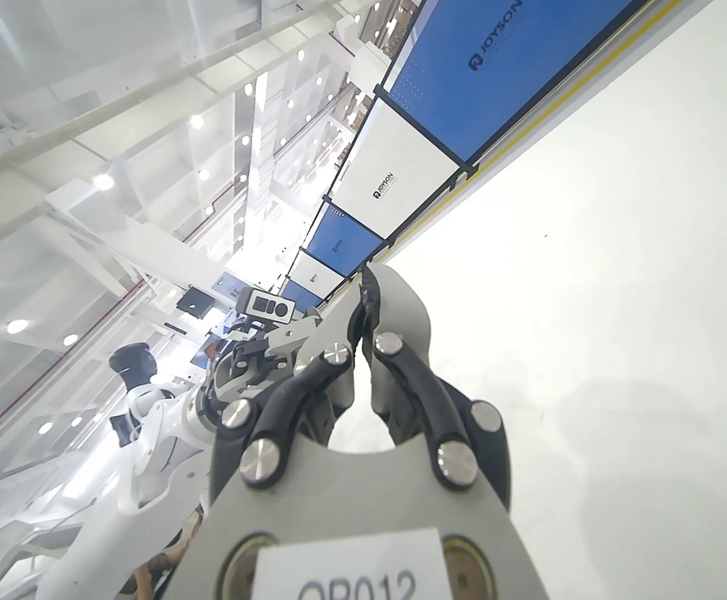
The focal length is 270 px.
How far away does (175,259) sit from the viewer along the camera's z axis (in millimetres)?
4987

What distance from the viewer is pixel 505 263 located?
11.72 inches

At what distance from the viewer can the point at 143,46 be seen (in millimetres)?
4250

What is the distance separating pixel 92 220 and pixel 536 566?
252.42 inches

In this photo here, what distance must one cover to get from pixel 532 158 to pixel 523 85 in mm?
2059

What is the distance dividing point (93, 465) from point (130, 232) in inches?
177.53

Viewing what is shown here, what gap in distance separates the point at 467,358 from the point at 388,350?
21.6 cm

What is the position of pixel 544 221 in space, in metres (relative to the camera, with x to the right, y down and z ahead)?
(0.192, -0.070, 0.280)

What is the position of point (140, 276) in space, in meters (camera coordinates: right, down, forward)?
(-5.149, -0.212, 5.666)

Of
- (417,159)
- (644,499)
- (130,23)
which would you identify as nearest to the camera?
(644,499)

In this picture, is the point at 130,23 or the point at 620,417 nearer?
the point at 620,417

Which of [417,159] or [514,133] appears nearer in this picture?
[514,133]

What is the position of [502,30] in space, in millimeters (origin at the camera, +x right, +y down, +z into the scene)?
(843, -1613, 1617)

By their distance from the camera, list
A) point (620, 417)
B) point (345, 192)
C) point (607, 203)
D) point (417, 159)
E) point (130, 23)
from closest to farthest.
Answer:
point (620, 417) < point (607, 203) < point (417, 159) < point (345, 192) < point (130, 23)

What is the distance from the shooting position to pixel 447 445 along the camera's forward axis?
5.9 centimetres

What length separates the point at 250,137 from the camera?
6450mm

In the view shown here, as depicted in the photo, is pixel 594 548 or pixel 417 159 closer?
pixel 594 548

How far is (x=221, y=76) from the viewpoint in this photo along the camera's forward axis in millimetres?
5072

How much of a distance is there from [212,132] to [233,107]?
75.4cm

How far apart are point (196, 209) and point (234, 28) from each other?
3895 millimetres

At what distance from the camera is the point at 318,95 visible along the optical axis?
680.2 cm

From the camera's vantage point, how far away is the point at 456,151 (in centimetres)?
226.5

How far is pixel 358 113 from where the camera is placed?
6.61 m
